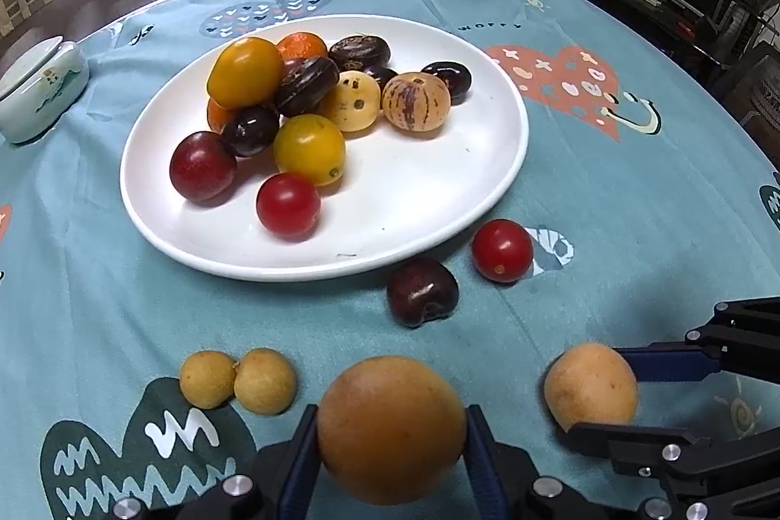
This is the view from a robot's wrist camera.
Measure the dark fruit at (x=424, y=292) to the white plate at (x=407, y=194), straight line.
[A] 329 mm [B] 150 mm [C] 723 mm [D] 68 mm
=> D
Teleop here, how wide is the large tan round fruit at (x=392, y=425) so I can set the jaws?
[A] 42 mm [B] 21 mm
=> A
Need the farther of the dark fruit at (x=424, y=292) and the large tan round fruit at (x=392, y=425) from the camera.
[A] the large tan round fruit [B] the dark fruit
=> B
Between the white plate at (x=407, y=194) and the red fruit at (x=500, y=247), which is at greater depth?
[A] the white plate [B] the red fruit
=> A
